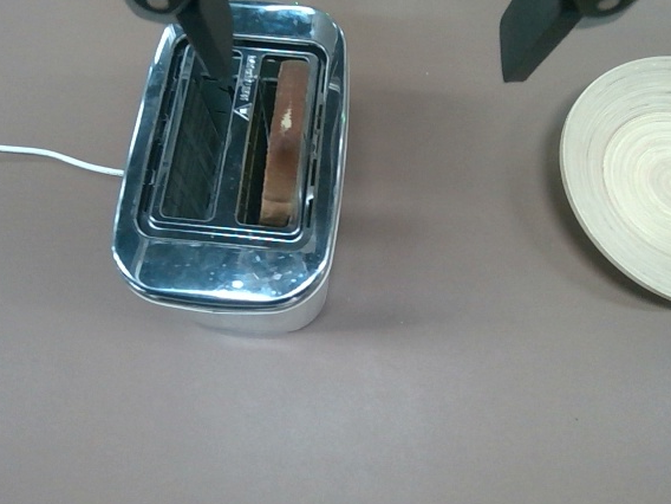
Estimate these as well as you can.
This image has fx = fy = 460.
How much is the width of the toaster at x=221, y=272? 15.6cm
